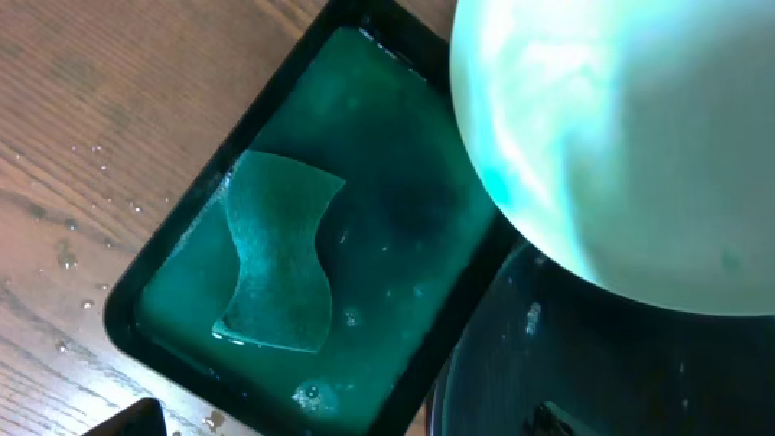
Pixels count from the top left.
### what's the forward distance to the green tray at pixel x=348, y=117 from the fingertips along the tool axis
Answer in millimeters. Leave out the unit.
269

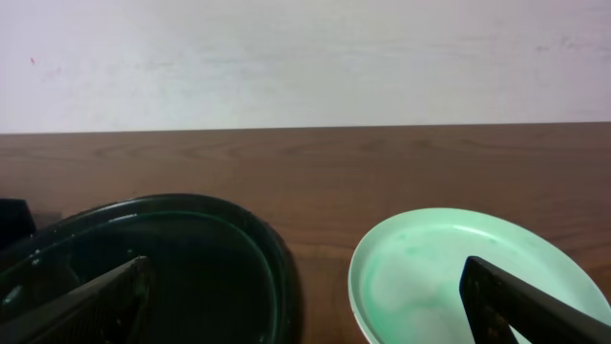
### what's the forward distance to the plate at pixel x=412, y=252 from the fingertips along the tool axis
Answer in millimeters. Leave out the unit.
169

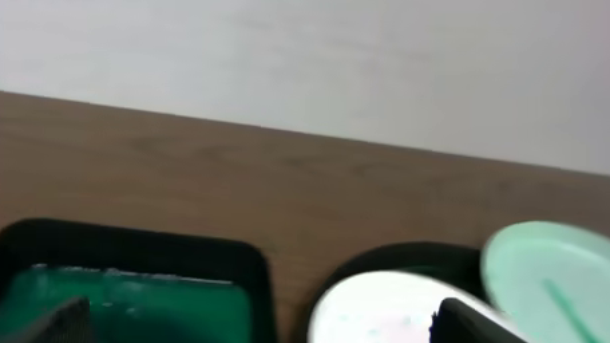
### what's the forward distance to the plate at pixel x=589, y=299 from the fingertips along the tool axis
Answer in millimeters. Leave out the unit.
230

